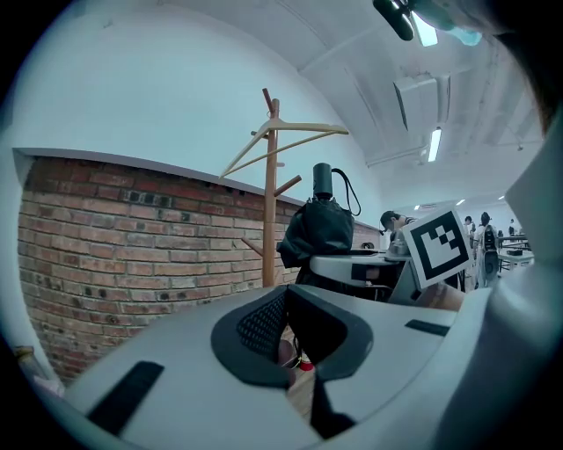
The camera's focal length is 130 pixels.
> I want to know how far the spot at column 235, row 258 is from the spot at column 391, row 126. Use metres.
About 3.184 m, straight-line.
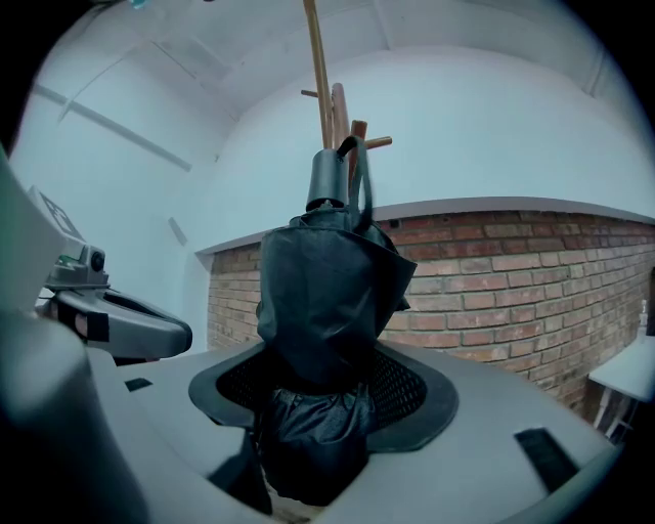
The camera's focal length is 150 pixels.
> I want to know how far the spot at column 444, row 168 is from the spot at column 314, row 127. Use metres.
About 0.639 m, straight-line.
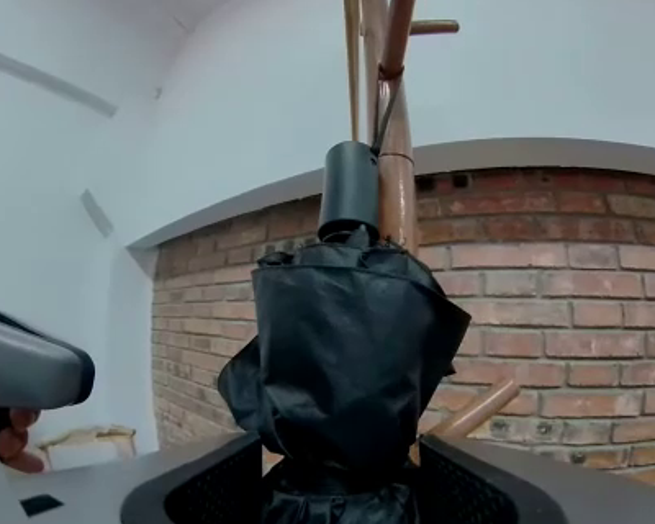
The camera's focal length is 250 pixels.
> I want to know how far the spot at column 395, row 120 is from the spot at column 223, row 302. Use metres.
About 0.756 m, straight-line.
